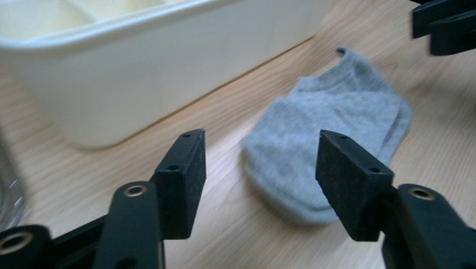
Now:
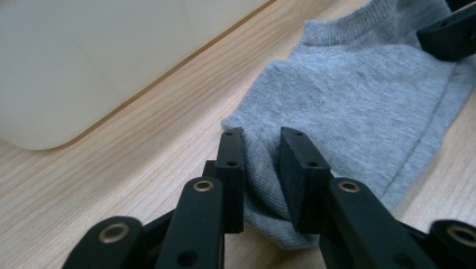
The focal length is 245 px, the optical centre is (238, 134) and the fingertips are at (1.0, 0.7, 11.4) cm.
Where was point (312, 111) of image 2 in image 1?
[307, 134]
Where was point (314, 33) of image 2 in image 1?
[304, 83]
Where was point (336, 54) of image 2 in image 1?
[320, 96]
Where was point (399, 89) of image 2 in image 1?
[363, 121]
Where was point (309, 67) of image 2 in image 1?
[303, 104]
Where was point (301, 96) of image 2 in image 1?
[298, 123]
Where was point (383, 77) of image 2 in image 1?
[353, 113]
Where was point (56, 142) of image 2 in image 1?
[103, 143]
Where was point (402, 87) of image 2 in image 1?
[365, 121]
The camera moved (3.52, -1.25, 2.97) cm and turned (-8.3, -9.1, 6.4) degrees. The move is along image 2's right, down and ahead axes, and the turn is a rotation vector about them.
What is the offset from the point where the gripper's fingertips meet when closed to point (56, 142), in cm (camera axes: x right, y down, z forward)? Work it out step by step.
In image 1: (103, 143)
Lens distortion: small
Without the rotation = (103, 143) rotated by (8.3, 9.1, -6.4) degrees = (150, 120)
Shift in x = 150 - 56 = 94 px
Pixels from centre = 150 - 238 = -88 px
Depth = (focal length * move right - pixels from centre * move ahead) / shift = (245 * 3.52 - (-88) * 2.97) / 94 = (862.4 - (-261.36)) / 94 = 1123.76 / 94 = 12.0 cm
Right of the camera = (x - centre x) * depth / focal length = (56 - 238) * 12.0 / 245 = -8.9 cm
Down from the camera = (y - centre y) * depth / focal length = (142 - 134) * 12.0 / 245 = 0.4 cm
Offset = (right, down, depth) - fingertips = (-8.9, 0.4, 12.0) - (1.0, 0.7, 11.4) = (-9.9, -0.3, 0.6) cm
Between the fingers? no
